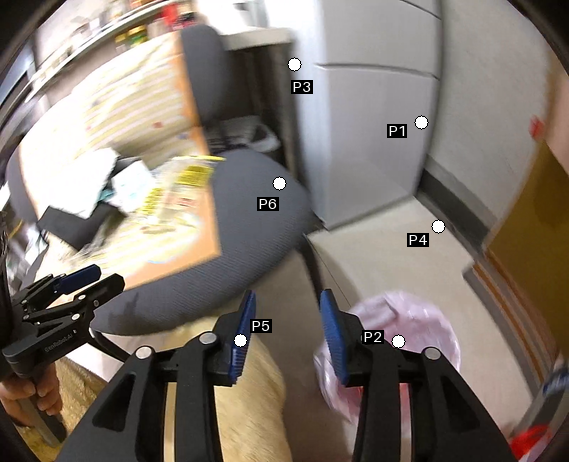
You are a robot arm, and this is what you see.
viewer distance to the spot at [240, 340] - 81 millimetres
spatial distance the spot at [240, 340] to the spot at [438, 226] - 1023 millimetres
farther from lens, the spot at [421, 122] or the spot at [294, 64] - the spot at [421, 122]
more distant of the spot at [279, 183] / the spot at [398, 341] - the spot at [398, 341]
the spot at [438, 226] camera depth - 816 millimetres
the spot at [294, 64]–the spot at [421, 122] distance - 503 millimetres
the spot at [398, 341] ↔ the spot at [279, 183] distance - 425 millimetres
